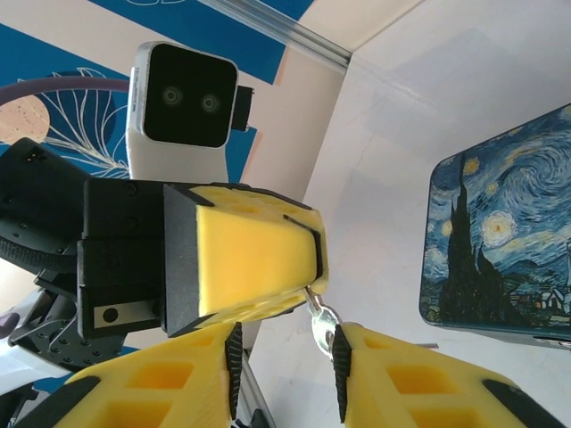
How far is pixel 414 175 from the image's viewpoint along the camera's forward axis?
0.427 meters

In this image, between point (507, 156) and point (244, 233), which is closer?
point (244, 233)

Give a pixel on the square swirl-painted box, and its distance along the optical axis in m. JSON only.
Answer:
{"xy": [500, 250], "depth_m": 0.208}

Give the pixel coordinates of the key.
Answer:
(323,321)

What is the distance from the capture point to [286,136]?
0.813 m

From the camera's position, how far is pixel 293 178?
821 millimetres

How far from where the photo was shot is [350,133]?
2.104 feet

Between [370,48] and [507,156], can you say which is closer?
[507,156]

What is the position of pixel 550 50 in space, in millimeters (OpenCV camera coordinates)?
(236, -145, 308)

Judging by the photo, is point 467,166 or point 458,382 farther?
point 467,166

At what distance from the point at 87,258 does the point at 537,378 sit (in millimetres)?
282

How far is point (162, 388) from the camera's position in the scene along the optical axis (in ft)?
0.236

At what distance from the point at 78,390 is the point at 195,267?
2.01 inches

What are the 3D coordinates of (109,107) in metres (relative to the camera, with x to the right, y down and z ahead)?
(-0.351, -0.214, 0.700)

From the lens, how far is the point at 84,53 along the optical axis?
68.0 cm

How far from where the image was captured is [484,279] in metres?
0.211

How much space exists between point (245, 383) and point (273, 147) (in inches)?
19.97

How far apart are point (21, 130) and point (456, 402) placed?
82.0 centimetres

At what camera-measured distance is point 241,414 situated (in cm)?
67.2
